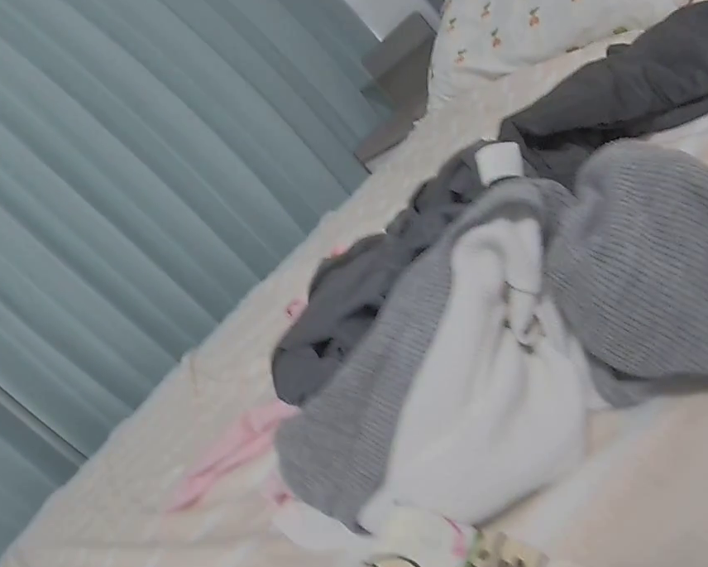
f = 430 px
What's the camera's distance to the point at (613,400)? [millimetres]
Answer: 189
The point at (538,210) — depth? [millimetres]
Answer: 206
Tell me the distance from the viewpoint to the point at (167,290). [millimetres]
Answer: 1171
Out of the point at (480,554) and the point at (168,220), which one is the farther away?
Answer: point at (168,220)
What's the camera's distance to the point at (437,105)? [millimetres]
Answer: 1049
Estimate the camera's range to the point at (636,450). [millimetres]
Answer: 164
